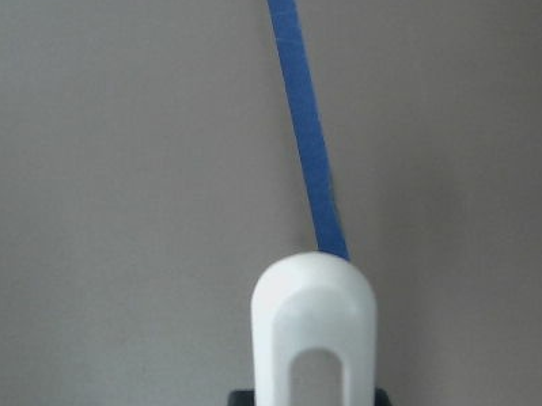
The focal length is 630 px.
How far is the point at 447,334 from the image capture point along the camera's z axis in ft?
0.728

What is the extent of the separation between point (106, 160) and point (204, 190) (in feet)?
0.129

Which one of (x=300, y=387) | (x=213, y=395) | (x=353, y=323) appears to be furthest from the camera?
(x=213, y=395)

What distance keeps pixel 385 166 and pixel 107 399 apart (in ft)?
0.434

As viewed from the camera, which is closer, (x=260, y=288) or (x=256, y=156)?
(x=260, y=288)

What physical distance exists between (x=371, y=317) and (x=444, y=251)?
0.096 metres

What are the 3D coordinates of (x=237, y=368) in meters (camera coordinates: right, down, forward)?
(-0.012, 0.060, 0.227)

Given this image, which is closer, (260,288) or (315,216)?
(260,288)

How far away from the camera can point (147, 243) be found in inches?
9.19

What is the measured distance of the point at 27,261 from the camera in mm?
237

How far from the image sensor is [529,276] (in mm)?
221

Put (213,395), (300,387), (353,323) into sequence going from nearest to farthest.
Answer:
(353,323), (300,387), (213,395)

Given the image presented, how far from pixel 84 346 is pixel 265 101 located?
113 mm

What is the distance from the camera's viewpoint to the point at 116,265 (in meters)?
0.234

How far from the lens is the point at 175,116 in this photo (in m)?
0.236

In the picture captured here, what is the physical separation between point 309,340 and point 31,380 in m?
0.145

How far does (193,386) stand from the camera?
8.99 inches

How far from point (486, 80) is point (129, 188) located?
0.136 m

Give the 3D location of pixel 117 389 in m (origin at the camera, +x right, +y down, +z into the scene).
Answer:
(-0.056, 0.068, 0.231)

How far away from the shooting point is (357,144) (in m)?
0.229

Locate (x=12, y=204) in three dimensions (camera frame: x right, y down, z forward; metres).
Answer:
(-0.099, 0.001, 0.239)

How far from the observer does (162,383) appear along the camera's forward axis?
0.753 feet

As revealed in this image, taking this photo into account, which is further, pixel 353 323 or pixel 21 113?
pixel 21 113
